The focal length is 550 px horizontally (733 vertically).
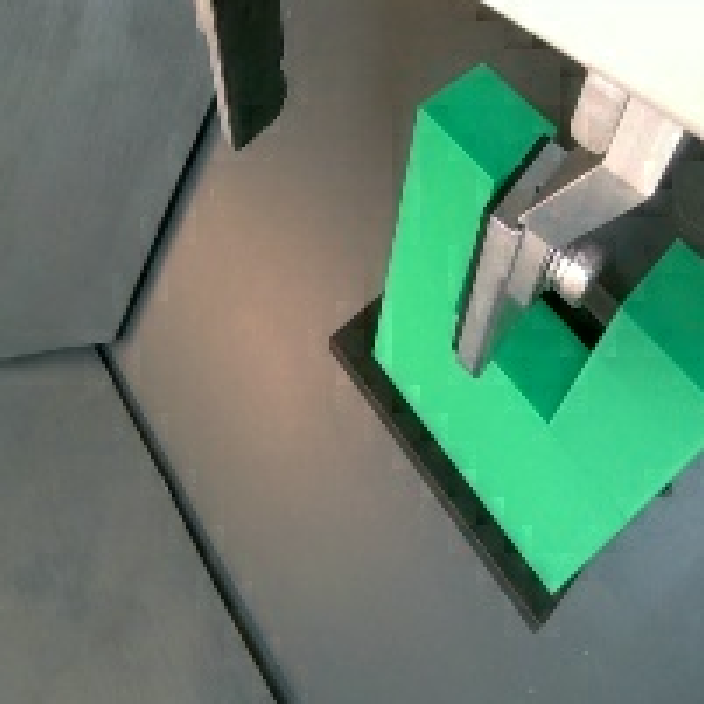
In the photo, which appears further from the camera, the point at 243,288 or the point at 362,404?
the point at 243,288

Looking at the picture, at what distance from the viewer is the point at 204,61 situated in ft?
1.01

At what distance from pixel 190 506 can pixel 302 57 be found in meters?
0.21

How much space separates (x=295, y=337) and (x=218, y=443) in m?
0.08

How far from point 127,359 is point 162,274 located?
5.6 cm

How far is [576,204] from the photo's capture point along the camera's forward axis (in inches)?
3.87

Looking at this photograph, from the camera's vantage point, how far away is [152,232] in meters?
0.34

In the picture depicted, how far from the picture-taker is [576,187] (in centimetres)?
9.7

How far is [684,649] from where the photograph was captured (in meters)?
0.21

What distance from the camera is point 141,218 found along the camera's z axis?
0.34 meters

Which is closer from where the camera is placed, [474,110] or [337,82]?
[474,110]

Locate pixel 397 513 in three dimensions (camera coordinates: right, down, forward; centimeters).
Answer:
(2.2, 5.9, 27.1)

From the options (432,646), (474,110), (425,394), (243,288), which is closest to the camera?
(474,110)

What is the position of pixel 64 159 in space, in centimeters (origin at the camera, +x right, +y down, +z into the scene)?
(-17.6, -8.9, 32.2)

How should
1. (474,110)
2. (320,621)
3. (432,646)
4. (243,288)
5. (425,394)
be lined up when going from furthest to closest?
(243,288) → (320,621) → (432,646) → (425,394) → (474,110)

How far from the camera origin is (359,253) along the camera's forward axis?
27.9 cm

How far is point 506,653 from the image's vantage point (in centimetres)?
24.6

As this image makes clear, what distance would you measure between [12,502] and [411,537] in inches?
10.01

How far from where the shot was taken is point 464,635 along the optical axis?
25.5 centimetres

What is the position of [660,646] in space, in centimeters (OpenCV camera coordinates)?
(11.8, 8.5, 21.6)

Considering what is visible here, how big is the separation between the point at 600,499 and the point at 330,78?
20.3 cm

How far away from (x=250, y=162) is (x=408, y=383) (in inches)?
5.93

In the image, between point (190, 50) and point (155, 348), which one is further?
point (155, 348)
